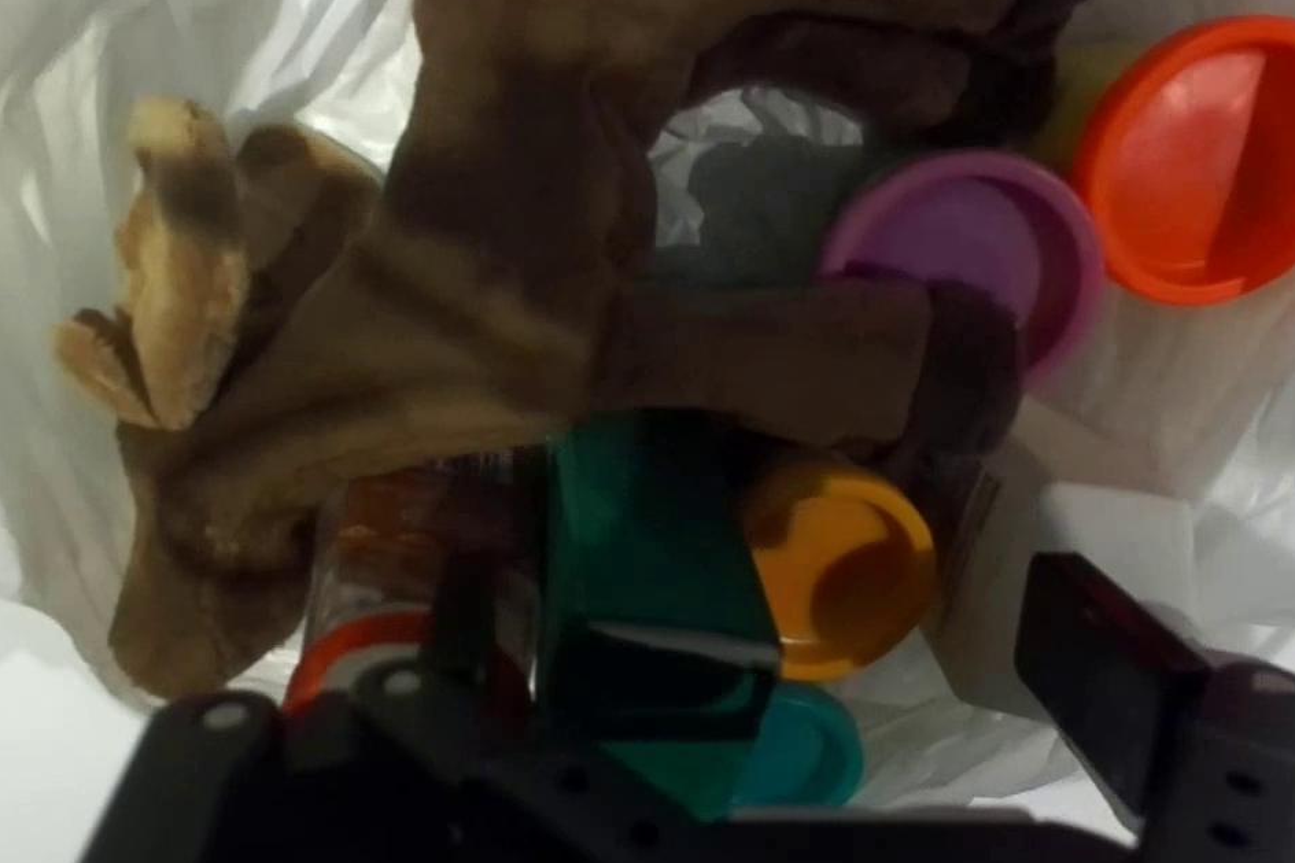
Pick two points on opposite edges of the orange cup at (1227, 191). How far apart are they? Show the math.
Physical span ≈ 5.1 cm
Opposite edges: (1195, 27), (1247, 293)
Span in pixels = √((1247 − 1195)² + (293 − 27)²) = 271 px
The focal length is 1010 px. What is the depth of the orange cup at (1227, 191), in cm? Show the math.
Distance from the camera = focal length × physical span ÷ span in pixels = 1010 × 5.1 ÷ 271 = 19.0 cm
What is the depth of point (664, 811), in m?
0.088
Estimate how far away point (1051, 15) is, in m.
0.183
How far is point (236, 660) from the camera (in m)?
0.214
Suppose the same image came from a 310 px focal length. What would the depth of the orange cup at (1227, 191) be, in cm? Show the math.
Distance from the camera = focal length × physical span ÷ span in pixels = 310 × 5.1 ÷ 271 = 5.8 cm
